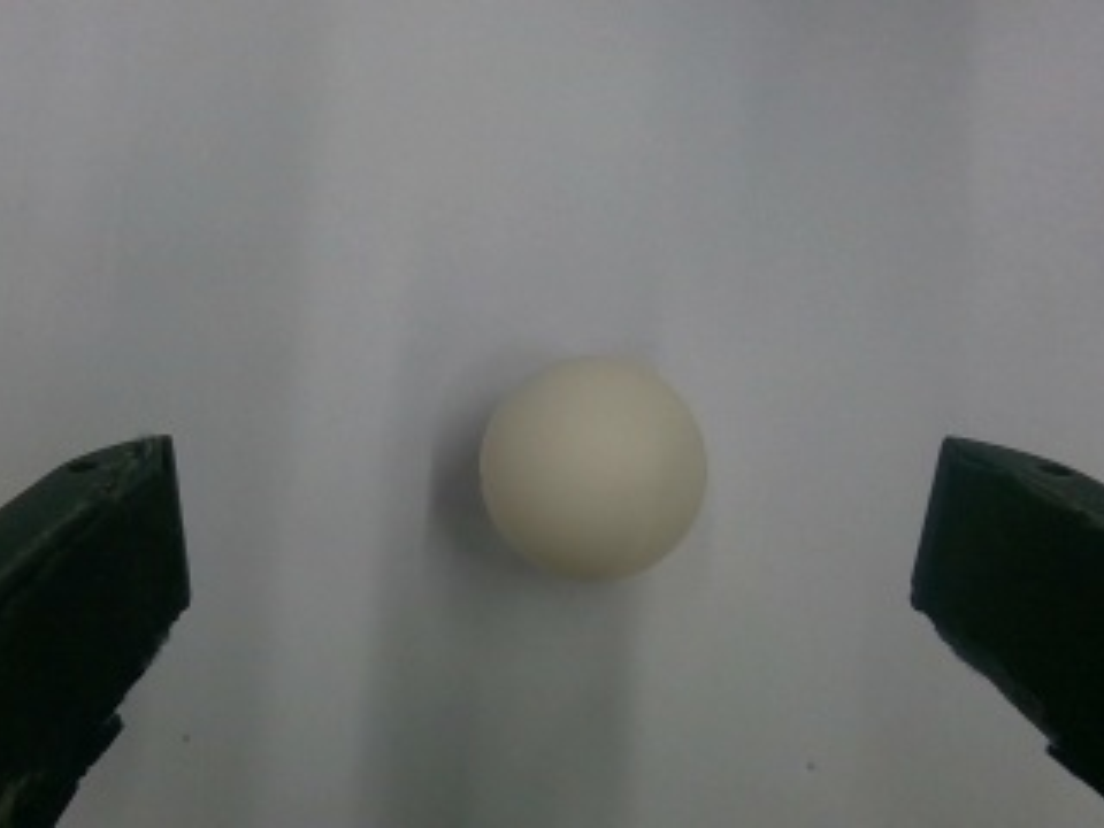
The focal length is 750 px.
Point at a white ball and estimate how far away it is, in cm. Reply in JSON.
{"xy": [595, 467], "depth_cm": 12.2}
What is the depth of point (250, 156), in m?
0.167
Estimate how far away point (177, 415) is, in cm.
16.2
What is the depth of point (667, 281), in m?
0.165
